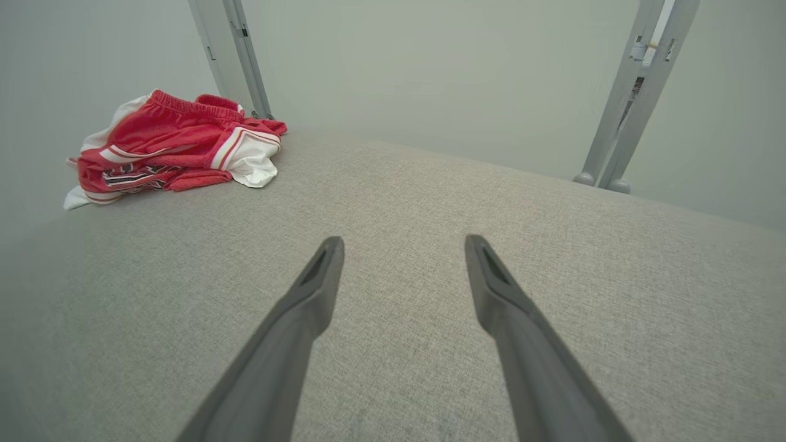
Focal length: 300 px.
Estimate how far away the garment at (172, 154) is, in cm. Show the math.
Actual size ≈ 12.1 cm
Edges: (166, 94), (177, 190)
Size in the image = √((177 − 166)² + (190 − 94)²) = 97 px
Depth = focal length × actual size ÷ size in the image = 300 × 12.1 ÷ 97 = 37.4 cm
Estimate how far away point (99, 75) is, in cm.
62.3
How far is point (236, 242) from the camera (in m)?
0.297
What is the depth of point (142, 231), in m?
0.326
